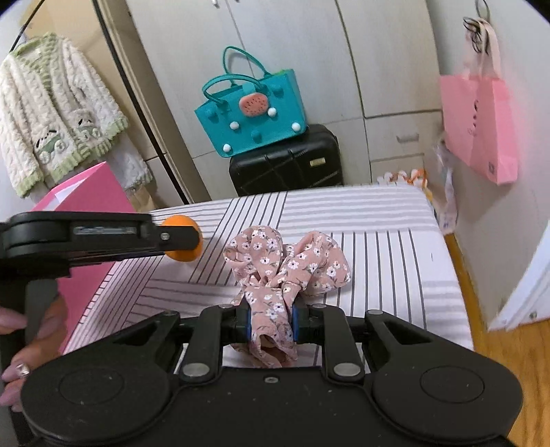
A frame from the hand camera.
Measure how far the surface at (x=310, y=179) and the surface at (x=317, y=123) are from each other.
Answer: 10.3 inches
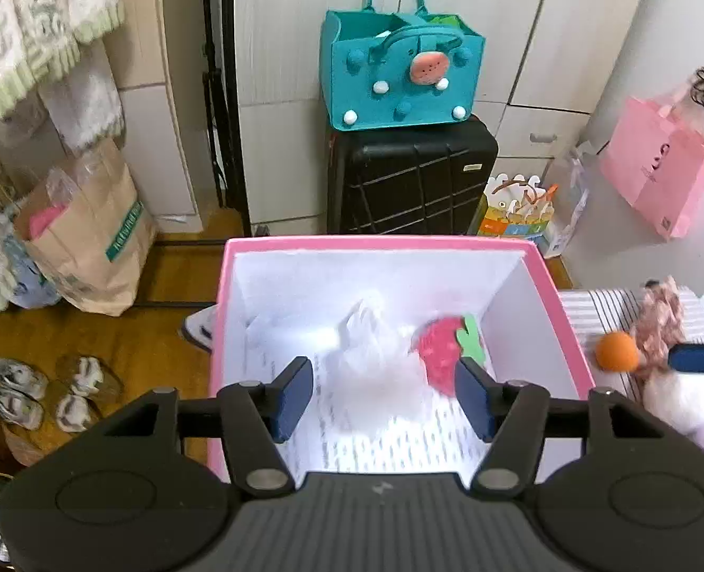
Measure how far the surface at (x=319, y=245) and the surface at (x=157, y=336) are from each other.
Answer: 37.2 inches
